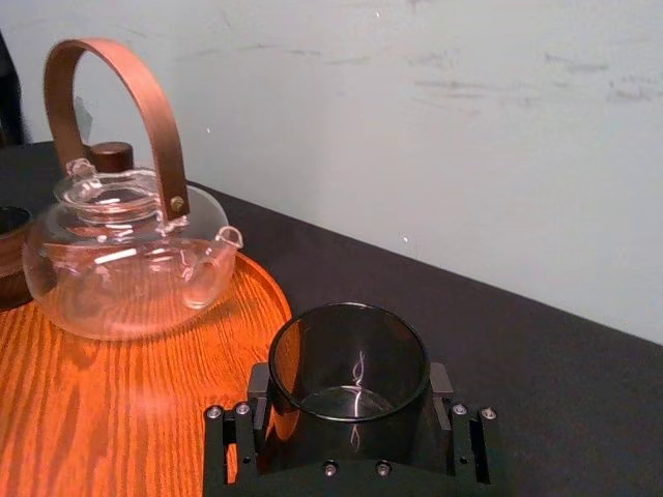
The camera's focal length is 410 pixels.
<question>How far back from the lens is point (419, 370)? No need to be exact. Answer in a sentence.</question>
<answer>The depth is 179 mm.</answer>
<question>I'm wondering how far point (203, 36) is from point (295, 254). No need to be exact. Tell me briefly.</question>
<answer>Approximately 288 mm.</answer>
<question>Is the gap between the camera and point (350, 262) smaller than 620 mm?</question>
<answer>yes</answer>
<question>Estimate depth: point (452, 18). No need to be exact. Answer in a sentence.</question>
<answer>It's about 313 mm away.</answer>
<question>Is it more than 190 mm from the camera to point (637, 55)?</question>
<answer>yes</answer>
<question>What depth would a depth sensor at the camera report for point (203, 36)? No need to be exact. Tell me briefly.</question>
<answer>476 mm.</answer>
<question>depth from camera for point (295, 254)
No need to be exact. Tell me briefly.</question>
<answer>412 mm from the camera.</answer>
